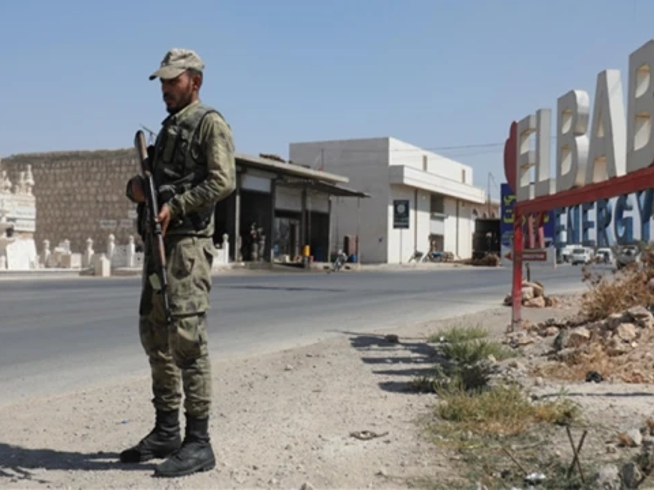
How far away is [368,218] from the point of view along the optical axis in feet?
168

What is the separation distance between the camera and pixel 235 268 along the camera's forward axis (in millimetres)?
34413

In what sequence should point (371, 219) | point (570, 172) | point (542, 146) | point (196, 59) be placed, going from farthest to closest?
point (371, 219) > point (542, 146) > point (570, 172) > point (196, 59)

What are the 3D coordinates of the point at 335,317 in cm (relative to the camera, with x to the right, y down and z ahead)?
(14, 117, 1251)

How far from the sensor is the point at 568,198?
754 centimetres

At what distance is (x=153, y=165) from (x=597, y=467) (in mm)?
2526

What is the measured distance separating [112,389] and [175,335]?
9.92ft

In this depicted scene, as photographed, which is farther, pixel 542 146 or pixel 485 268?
pixel 485 268

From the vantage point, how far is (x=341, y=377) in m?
6.28

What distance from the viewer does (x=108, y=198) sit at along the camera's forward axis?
124 feet

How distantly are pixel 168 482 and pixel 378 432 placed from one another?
1253 mm

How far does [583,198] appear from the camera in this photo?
7131 millimetres

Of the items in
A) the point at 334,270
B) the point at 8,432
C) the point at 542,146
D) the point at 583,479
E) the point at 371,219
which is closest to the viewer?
the point at 583,479

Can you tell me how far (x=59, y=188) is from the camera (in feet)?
130

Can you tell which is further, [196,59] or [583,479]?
[196,59]

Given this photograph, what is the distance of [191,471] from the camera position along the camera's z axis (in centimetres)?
362

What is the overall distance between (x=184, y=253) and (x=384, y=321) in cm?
837

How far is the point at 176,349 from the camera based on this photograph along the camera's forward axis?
11.9 ft

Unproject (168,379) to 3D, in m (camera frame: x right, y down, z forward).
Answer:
(-0.79, 0.66, 3.86)

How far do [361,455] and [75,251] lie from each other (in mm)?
37660

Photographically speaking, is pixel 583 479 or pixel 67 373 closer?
pixel 583 479

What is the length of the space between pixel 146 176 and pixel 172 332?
2.51ft

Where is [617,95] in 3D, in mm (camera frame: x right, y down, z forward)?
(2407, -1234, 6384)
